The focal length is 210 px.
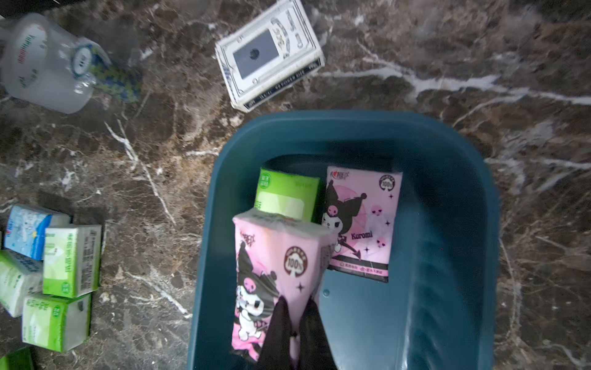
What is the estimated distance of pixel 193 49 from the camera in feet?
0.792

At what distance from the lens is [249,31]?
0.651ft

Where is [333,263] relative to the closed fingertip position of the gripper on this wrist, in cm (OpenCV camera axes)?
(2.9, 0.0, 5.8)

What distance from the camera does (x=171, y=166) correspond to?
0.239 metres

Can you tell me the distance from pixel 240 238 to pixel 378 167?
12.6cm

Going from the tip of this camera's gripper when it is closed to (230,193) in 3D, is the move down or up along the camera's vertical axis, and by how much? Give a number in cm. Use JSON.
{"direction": "up", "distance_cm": 4.8}

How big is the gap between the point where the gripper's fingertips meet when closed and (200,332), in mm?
92

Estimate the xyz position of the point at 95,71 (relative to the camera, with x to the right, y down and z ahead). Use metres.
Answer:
(-0.202, -0.113, 0.212)

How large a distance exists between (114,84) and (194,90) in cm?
8.8

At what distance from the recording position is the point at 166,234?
0.235 m

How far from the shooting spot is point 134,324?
0.239 metres

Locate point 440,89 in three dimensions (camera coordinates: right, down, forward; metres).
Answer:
(0.122, -0.076, 0.170)

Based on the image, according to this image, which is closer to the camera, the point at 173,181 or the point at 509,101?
the point at 509,101

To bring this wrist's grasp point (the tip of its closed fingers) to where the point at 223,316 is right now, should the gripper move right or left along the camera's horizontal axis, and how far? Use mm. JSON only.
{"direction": "left", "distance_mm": 55}

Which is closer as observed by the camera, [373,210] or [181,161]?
[373,210]

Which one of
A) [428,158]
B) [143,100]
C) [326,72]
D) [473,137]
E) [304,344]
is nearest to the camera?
[304,344]

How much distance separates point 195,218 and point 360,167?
0.581 feet

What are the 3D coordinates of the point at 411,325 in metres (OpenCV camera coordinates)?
(0.093, 0.098, 0.162)

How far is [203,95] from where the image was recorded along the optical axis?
0.233 m

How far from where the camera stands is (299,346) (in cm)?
8.5

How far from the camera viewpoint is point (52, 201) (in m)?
0.292

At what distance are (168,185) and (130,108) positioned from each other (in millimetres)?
113

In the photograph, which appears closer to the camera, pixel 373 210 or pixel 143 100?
pixel 373 210

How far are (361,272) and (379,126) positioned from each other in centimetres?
9.3

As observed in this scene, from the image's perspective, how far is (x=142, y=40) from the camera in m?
0.264

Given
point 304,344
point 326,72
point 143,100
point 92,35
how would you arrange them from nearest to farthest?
point 304,344 → point 326,72 → point 143,100 → point 92,35

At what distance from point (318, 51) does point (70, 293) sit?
0.353 metres
